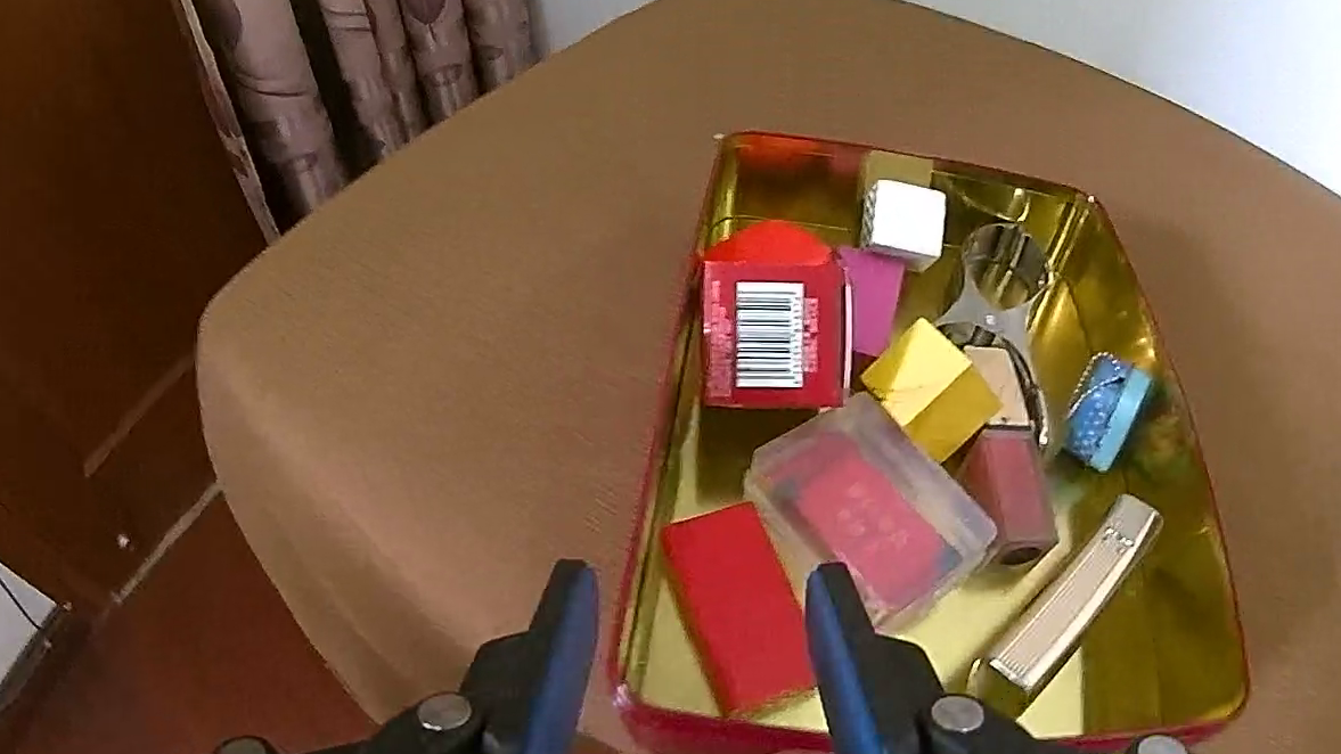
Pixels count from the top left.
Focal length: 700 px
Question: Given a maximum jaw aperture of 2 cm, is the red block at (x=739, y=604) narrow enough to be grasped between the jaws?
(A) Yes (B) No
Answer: (B)

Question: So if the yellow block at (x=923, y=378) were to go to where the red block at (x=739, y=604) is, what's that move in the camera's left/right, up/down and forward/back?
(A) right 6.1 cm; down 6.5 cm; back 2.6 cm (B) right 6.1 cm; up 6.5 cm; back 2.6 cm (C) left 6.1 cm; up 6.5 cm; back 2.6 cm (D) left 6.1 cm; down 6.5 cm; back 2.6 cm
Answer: (D)

